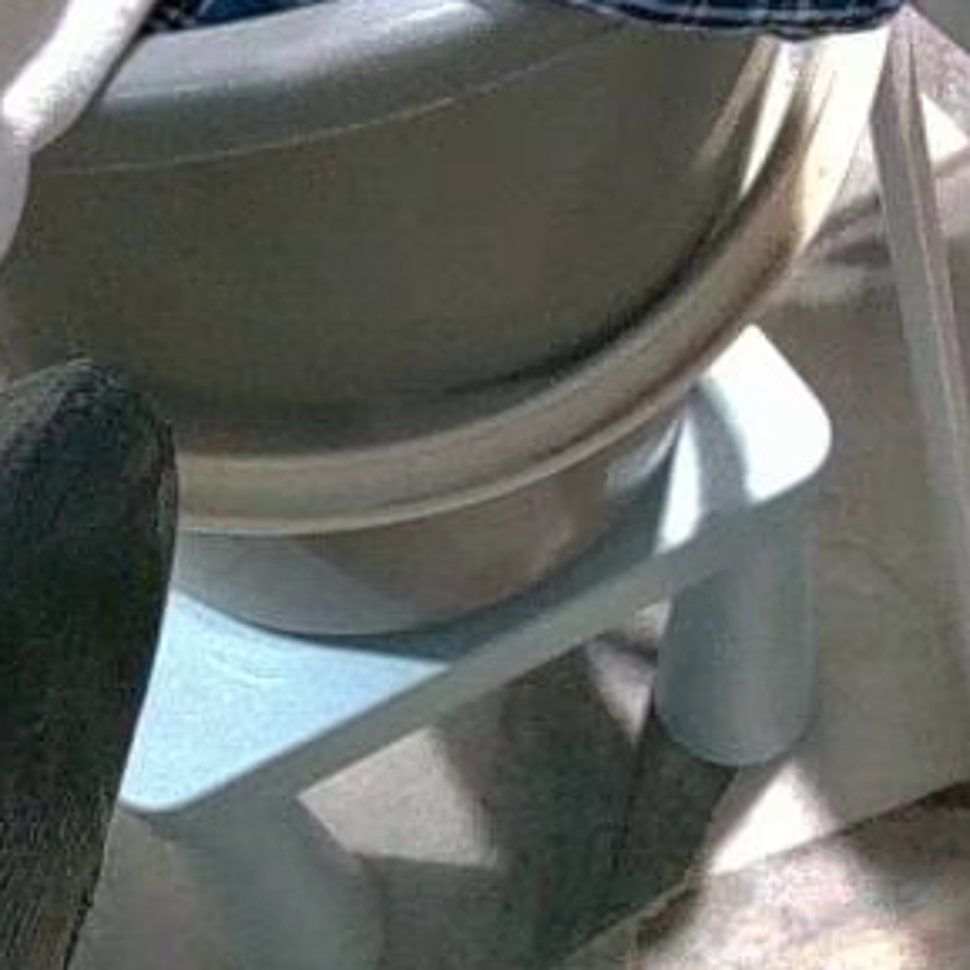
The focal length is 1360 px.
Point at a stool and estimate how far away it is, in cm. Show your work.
Pixel: (253, 709)
Endpoints: (178, 847), (821, 478)
Apparent size = √((821 - 178)² + (847 - 478)²) = 741 px
Actual size ≈ 27.1 cm
Distance from the camera = focal length × actual size / apparent size = 1360 × 27.1 / 741 = 49.7 cm
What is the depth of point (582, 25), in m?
0.20
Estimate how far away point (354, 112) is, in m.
0.20
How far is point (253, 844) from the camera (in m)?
0.55
